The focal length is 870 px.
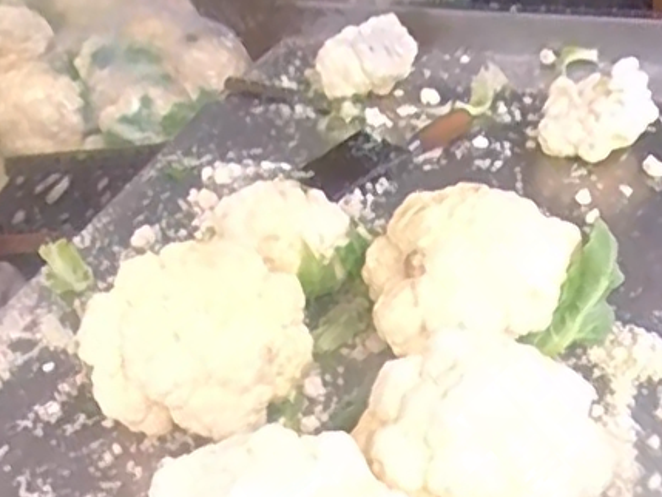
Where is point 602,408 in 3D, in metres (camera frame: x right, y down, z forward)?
(0.218, 0.128, 0.691)

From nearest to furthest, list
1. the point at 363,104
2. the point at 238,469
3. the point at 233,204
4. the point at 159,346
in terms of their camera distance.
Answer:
the point at 238,469, the point at 159,346, the point at 233,204, the point at 363,104

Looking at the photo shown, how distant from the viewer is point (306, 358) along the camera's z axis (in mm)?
712

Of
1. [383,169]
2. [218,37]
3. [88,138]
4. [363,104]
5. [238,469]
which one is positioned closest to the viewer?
[238,469]

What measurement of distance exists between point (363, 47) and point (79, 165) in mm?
428

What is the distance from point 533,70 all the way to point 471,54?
87mm

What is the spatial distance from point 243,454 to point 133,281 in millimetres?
232

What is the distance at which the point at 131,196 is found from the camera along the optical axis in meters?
0.972

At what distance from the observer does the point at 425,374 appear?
1.949 ft

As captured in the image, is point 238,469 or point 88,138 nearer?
point 238,469

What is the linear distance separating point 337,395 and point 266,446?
0.221 meters

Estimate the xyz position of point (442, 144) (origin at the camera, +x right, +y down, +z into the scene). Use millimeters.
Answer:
(134, -125, 1040)

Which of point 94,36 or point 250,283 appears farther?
point 94,36

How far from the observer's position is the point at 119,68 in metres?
1.364

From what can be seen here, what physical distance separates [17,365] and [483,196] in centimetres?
44.5

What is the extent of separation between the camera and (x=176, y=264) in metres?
0.697

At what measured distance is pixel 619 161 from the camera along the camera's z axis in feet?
3.217

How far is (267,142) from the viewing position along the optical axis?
108.0 centimetres

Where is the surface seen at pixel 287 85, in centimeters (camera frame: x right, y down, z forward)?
(-5.8, -21.8, 116.0)

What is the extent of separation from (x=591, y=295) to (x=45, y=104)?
39.45 inches

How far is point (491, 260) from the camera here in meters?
0.679

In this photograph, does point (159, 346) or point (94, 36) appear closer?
point (159, 346)

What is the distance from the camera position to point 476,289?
0.682 metres
